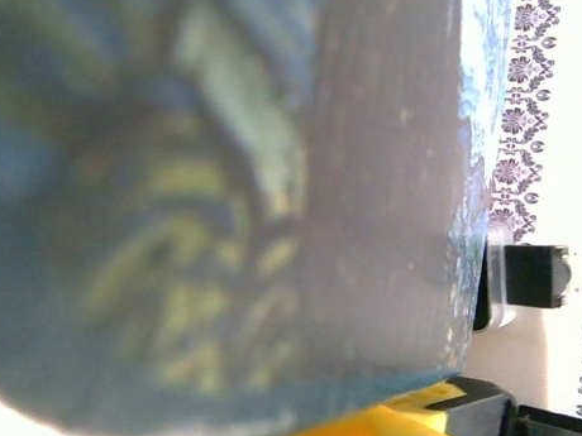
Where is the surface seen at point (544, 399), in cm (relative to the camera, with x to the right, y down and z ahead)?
(9.4, 6.8, 19.4)

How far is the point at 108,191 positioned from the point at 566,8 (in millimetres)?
673

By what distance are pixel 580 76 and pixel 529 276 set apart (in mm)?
491

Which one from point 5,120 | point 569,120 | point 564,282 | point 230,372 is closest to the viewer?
point 5,120

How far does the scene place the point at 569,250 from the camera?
18.9cm

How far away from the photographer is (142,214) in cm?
4.2

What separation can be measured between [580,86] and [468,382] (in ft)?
1.742

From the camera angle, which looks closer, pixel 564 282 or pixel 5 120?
pixel 5 120

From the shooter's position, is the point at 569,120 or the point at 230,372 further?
the point at 569,120

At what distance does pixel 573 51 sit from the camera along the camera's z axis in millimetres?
581

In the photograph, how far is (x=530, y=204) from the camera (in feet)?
1.996

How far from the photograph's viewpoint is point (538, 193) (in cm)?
60.5

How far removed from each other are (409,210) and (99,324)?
0.057 metres

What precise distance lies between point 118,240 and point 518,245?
7.13 inches

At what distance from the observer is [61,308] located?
0.037 metres

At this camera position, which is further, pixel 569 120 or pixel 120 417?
pixel 569 120

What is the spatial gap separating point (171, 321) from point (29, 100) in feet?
0.076

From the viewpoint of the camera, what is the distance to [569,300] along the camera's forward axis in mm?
188

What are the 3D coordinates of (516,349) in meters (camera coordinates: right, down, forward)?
(0.086, 0.050, 0.198)

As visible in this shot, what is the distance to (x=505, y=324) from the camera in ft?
0.644

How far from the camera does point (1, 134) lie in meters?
0.032

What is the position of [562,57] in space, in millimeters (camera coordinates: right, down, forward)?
(306, -182, 586)

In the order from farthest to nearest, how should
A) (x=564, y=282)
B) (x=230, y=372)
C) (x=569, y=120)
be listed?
(x=569, y=120) > (x=564, y=282) > (x=230, y=372)
